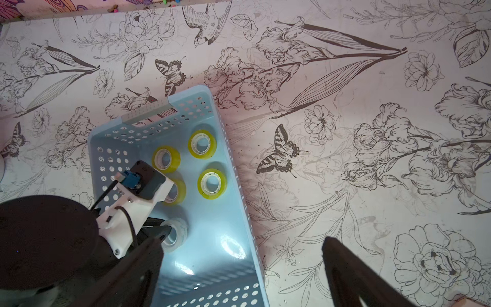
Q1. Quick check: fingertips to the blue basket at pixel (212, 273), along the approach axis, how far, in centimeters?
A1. 11.2

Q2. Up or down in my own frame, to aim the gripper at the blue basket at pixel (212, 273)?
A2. down

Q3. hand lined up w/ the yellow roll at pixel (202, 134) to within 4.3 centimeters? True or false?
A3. false

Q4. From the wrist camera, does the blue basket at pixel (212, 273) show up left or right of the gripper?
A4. left

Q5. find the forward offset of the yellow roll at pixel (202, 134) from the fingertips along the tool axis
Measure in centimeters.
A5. 22.8

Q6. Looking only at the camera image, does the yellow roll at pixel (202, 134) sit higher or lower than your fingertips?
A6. higher

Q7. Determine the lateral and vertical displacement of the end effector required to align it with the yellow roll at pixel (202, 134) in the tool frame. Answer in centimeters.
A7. left by 7.3, down by 2.7

